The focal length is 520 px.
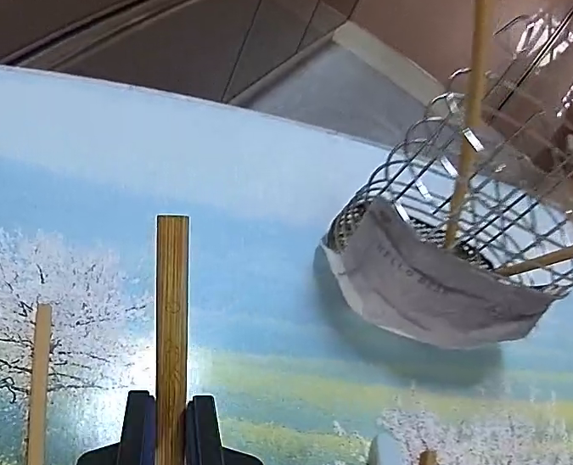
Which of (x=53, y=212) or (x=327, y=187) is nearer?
(x=53, y=212)

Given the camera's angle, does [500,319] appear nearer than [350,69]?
Yes

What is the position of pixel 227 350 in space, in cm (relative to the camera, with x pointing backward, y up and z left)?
(-26.8, -6.1, 3.0)

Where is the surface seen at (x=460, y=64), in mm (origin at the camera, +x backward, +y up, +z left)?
(-1212, 412, -447)

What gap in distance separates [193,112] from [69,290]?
0.163 metres

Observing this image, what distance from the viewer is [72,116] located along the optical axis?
313 millimetres

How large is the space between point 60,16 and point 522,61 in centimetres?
107.0

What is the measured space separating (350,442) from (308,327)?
6.9cm

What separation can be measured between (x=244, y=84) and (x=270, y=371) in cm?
74.7

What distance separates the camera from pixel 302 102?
114.9 cm

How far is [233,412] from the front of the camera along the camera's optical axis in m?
0.251

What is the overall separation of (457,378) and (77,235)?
25.0 centimetres

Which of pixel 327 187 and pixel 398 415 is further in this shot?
pixel 327 187

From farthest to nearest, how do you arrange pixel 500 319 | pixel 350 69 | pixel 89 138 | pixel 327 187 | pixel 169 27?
pixel 350 69 → pixel 169 27 → pixel 327 187 → pixel 89 138 → pixel 500 319

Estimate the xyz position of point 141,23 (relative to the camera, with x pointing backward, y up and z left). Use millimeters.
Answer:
(-499, 220, 141)

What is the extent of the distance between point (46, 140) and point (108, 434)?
183 mm

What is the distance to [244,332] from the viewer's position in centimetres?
27.8

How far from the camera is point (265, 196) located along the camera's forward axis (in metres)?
0.337

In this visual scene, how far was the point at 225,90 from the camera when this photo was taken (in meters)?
0.863

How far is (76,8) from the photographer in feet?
1.290

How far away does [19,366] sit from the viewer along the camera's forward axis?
0.219 metres

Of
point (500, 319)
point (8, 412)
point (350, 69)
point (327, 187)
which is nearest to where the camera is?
point (8, 412)

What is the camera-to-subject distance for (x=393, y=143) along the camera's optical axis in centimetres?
119.0
